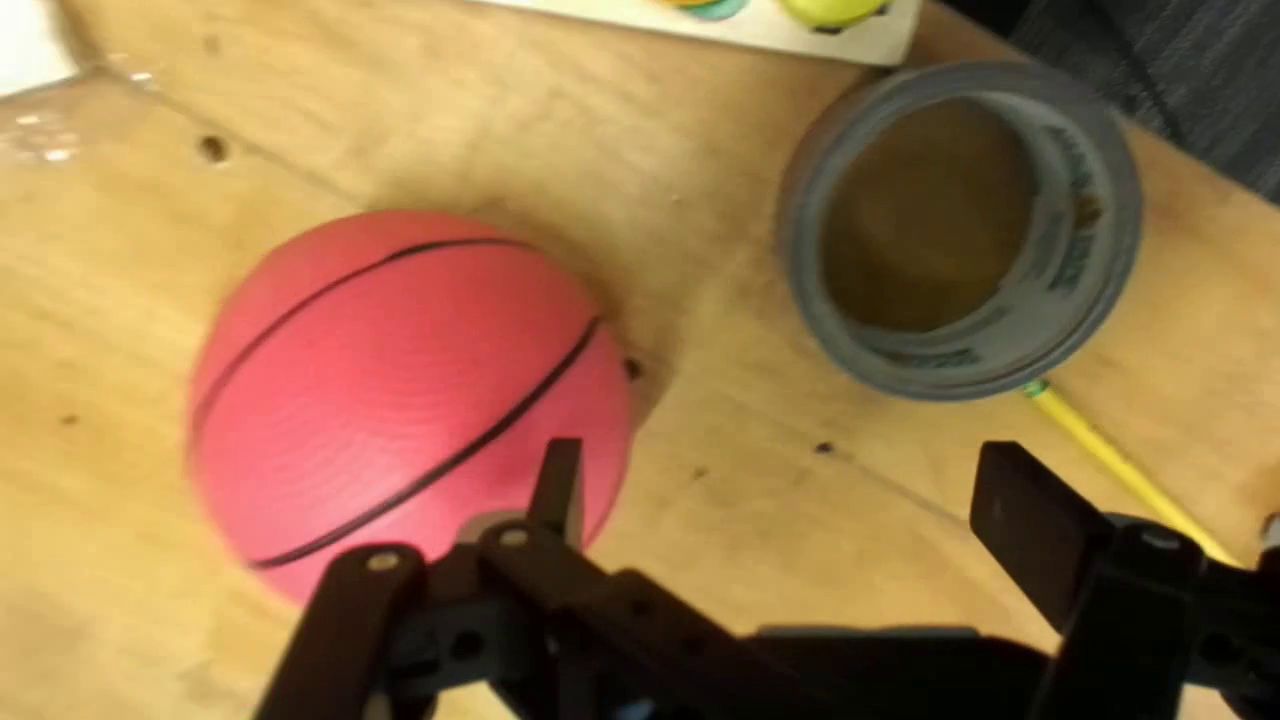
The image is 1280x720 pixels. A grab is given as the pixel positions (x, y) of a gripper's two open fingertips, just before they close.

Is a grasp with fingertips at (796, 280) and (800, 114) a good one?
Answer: No

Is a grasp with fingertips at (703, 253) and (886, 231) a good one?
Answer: Yes

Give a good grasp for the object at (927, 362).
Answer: [[979, 155], [1056, 45]]

